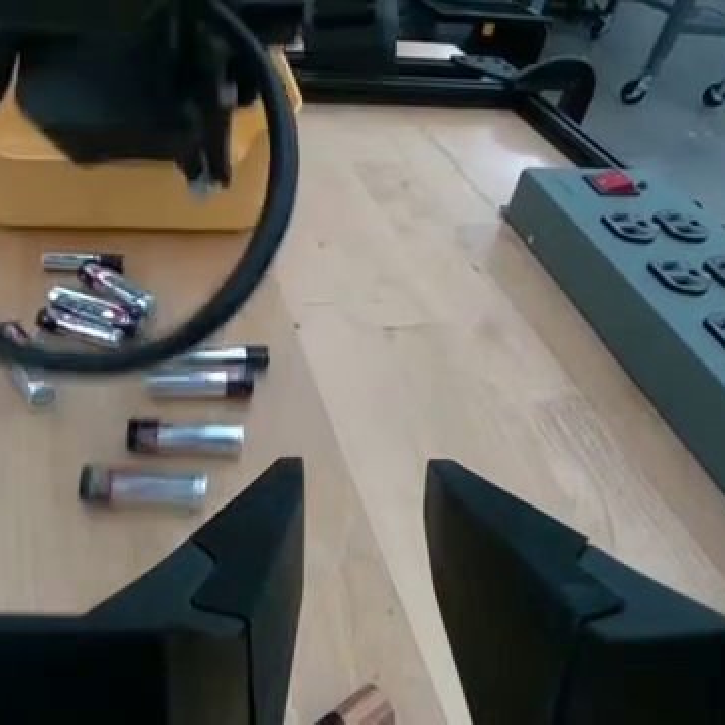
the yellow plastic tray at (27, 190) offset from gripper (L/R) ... 16.2cm to the left
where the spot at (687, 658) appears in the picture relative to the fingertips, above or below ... below
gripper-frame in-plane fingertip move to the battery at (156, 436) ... 7.5cm to the left, 7.0cm down
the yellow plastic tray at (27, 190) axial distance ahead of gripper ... 26.6cm
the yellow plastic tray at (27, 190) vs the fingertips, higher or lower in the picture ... higher
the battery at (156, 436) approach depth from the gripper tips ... 15.5cm
